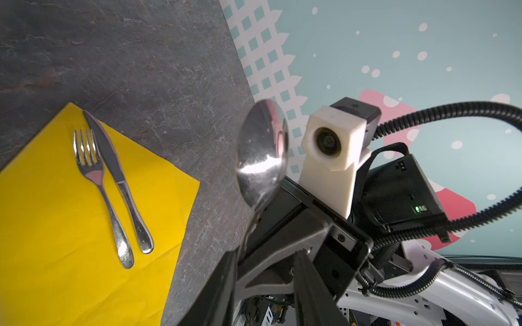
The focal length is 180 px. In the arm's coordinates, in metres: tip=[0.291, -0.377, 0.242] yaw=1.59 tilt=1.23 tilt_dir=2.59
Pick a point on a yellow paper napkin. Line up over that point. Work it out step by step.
Yellow paper napkin: pixel (56, 211)
Going straight down, the gripper lands at: (93, 259)
Error right in the image ≈ -0.043 m
Error up in the image ≈ 0.042 m
Image right, in the arm's axes = (cos(yaw), sin(yaw)) = (cos(1.59), sin(1.59)) = (-0.019, 1.000)
Image up, in the arm's axes = (-sin(yaw), cos(yaw)) = (-1.000, -0.019)
Move = error right · image right + error up · image up = -0.043 · (-0.019, 1.000) + 0.042 · (-1.000, -0.019) = (-0.041, -0.044) m
Goal = tip + move = (0.291, -0.377) + (-0.041, -0.044) = (0.250, -0.421) m
Distance to move = √((-0.041)² + (-0.044)²) = 0.060 m
Lined up to begin with (within 0.02 m)? 0.060 ≥ 0.02, so no
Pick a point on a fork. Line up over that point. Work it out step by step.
Fork: pixel (98, 186)
Going straight down, the gripper lands at: (93, 259)
Error right in the image ≈ -0.019 m (measured parallel to the ground, though from here the point appears right of the landing spot)
Error up in the image ≈ 0.073 m
Image right, in the arm's axes = (cos(yaw), sin(yaw)) = (cos(1.59), sin(1.59)) = (-0.019, 1.000)
Image up, in the arm's axes = (-sin(yaw), cos(yaw)) = (-1.000, -0.019)
Move = error right · image right + error up · image up = -0.019 · (-0.019, 1.000) + 0.073 · (-1.000, -0.019) = (-0.073, -0.020) m
Goal = tip + move = (0.291, -0.377) + (-0.073, -0.020) = (0.218, -0.397) m
Distance to move = √((-0.073)² + (-0.020)²) = 0.076 m
Lined up to begin with (within 0.02 m)? 0.076 ≥ 0.02, so no
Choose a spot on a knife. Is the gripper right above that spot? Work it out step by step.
Knife: pixel (118, 174)
Going straight down, the gripper lands at: (93, 259)
Error right in the image ≈ -0.004 m
Error up in the image ≈ 0.092 m
Image right, in the arm's axes = (cos(yaw), sin(yaw)) = (cos(1.59), sin(1.59)) = (-0.019, 1.000)
Image up, in the arm's axes = (-sin(yaw), cos(yaw)) = (-1.000, -0.019)
Move = error right · image right + error up · image up = -0.004 · (-0.019, 1.000) + 0.092 · (-1.000, -0.019) = (-0.092, -0.006) m
Goal = tip + move = (0.291, -0.377) + (-0.092, -0.006) = (0.199, -0.383) m
Distance to move = √((-0.092)² + (-0.006)²) = 0.092 m
Lined up (within 0.02 m)? 0.092 ≥ 0.02, so no
